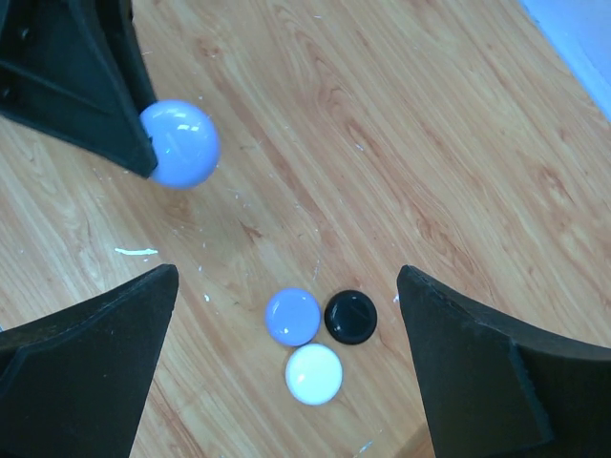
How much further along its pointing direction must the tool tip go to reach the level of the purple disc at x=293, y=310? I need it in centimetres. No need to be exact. 7 centimetres or so.
